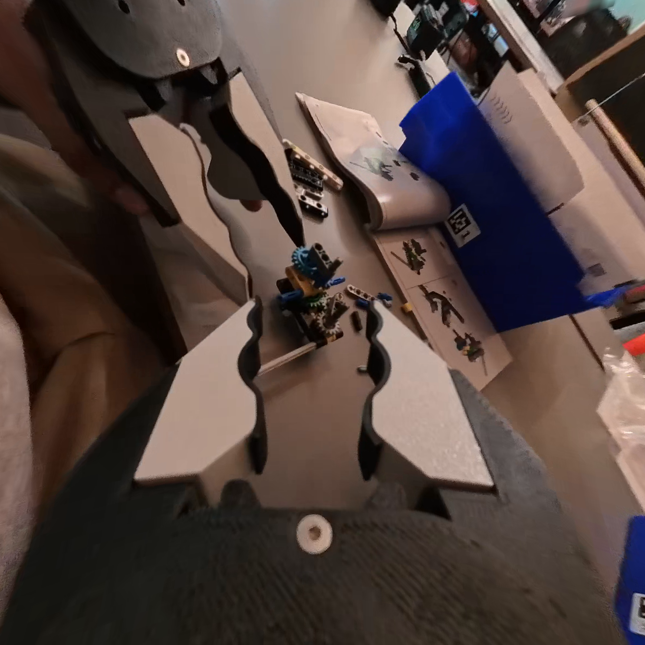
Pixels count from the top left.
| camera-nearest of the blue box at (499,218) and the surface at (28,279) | the surface at (28,279) |
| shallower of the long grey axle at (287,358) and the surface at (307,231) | the long grey axle at (287,358) |
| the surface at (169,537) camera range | 4.8 centimetres |
